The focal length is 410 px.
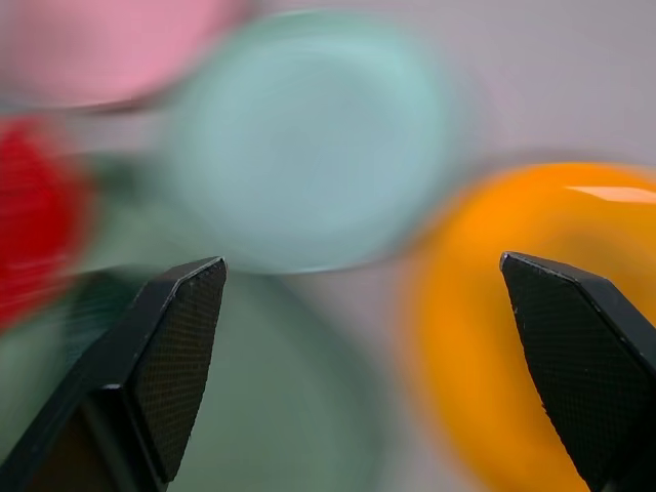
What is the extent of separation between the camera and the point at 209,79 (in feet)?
0.966

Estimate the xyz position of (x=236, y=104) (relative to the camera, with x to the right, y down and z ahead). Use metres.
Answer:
(-0.063, -0.104, 0.294)

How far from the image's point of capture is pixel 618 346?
0.206ft

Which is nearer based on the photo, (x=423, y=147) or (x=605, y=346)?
(x=605, y=346)

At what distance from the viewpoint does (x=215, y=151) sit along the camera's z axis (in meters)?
0.283

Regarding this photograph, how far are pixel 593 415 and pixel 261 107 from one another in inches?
10.83

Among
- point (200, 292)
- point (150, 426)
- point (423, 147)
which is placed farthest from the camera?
point (423, 147)

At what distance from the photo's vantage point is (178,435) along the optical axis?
2.81 inches

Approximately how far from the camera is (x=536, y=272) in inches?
3.43

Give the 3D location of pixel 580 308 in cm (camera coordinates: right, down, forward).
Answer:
(4.6, 1.1, 7.2)

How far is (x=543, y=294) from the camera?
8.4 centimetres

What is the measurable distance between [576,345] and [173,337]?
0.236 feet

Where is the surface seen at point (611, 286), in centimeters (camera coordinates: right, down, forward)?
(5.3, 0.7, 7.4)

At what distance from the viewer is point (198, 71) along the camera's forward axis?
304 mm

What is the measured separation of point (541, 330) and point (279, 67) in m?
0.273

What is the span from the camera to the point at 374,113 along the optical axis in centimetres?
28.2

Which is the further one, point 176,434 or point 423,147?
point 423,147

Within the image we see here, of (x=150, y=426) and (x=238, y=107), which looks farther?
(x=238, y=107)

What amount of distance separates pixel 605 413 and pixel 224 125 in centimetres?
27.7

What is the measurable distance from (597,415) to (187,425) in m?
0.072

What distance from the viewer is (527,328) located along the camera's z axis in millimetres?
91

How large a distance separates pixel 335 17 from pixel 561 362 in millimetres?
312

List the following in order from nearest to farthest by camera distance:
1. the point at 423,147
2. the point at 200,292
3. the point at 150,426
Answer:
the point at 150,426, the point at 200,292, the point at 423,147
